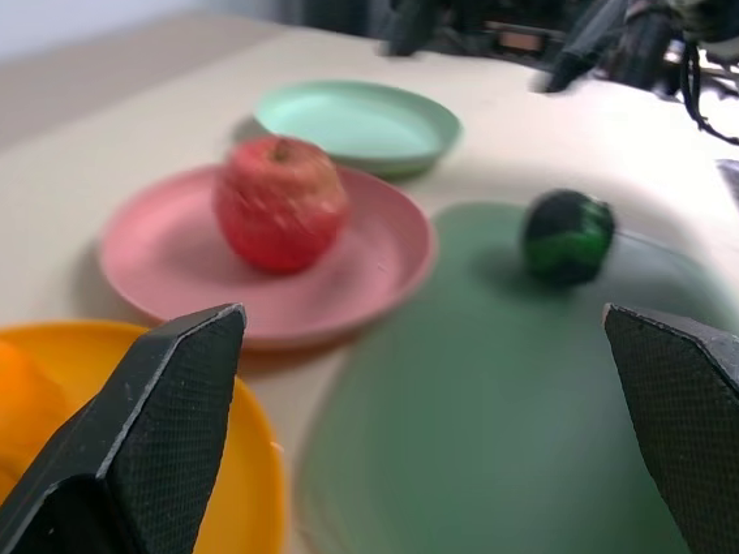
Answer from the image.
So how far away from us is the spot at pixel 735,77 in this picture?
Roughly 0.36m.
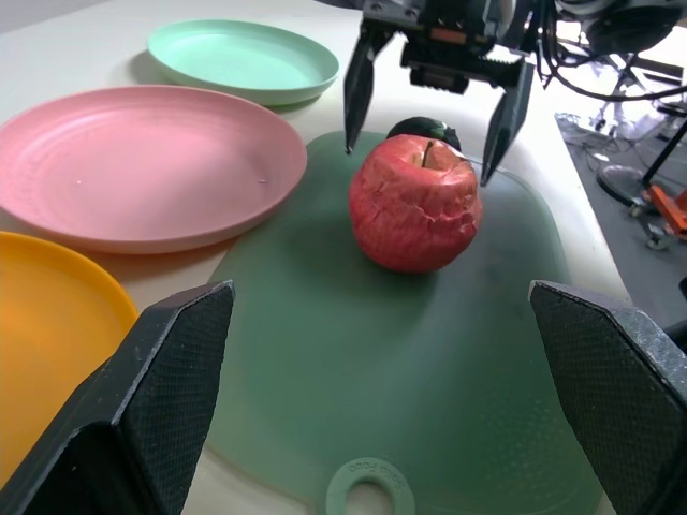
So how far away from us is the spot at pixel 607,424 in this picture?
Roughly 0.07m.
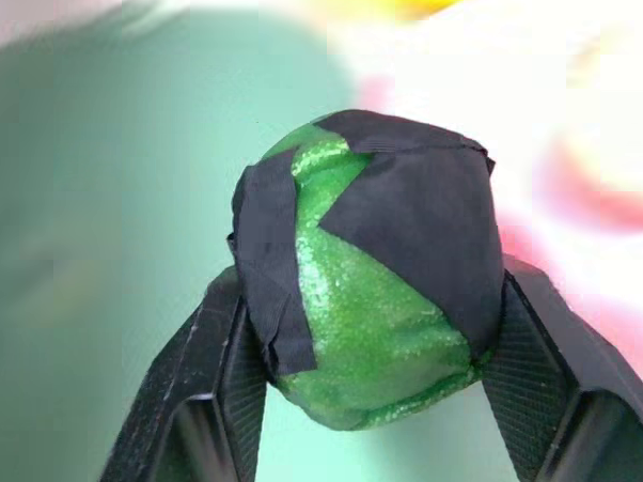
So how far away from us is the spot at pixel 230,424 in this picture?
Roughly 0.06m.
